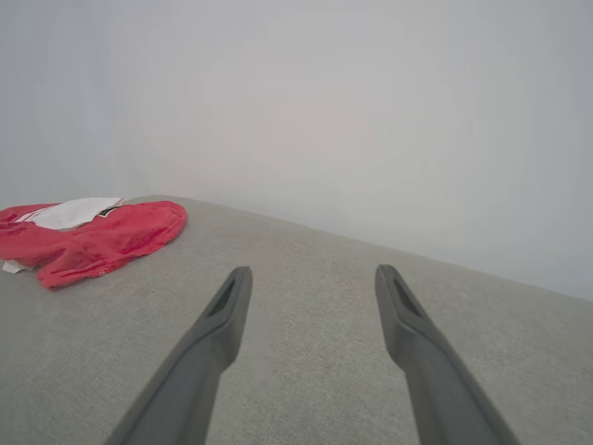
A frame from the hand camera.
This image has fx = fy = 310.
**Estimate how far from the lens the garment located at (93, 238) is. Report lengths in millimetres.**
Approx. 420mm.

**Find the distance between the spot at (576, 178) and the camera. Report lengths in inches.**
Approx. 17.2in.

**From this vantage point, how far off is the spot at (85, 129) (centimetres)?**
Approx. 92.9cm.

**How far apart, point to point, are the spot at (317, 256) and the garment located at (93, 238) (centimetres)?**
Approx. 30.5cm.

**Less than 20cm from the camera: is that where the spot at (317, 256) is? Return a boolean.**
False

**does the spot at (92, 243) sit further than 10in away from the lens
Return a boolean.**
True

